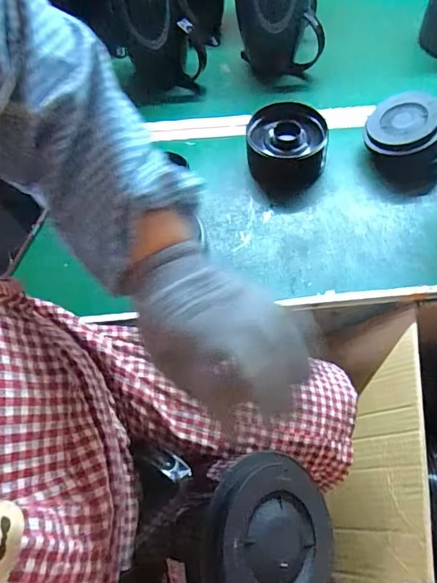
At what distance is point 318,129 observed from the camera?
0.65 m

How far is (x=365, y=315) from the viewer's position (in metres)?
0.65

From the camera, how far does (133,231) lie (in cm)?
28.5

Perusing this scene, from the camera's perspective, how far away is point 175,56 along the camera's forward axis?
2.735 ft

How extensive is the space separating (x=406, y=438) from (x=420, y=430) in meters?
0.02

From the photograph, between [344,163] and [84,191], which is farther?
[344,163]

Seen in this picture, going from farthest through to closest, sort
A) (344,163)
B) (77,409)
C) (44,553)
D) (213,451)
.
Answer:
(344,163), (213,451), (77,409), (44,553)

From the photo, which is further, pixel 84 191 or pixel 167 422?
pixel 167 422

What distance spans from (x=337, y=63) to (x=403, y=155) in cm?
58.9

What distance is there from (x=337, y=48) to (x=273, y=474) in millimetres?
1060

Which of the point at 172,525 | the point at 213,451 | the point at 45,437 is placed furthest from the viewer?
the point at 213,451

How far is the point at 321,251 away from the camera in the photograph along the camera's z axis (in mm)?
610

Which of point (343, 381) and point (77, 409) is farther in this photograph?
point (343, 381)

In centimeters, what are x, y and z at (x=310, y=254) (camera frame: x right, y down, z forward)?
(13.3, -5.3, 60.8)

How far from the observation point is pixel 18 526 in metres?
0.20

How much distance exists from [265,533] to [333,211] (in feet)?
1.50

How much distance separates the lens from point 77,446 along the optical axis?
30.3 centimetres

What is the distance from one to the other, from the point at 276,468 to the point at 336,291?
282 mm

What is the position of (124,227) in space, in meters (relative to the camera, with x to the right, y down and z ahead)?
(-0.057, -0.040, 0.284)

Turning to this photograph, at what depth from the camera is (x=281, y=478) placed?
342 mm

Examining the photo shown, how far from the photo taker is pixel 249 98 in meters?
0.82

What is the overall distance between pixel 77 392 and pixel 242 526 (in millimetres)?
153

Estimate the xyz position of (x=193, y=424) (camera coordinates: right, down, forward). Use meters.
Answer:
(-0.020, 0.124, 0.416)
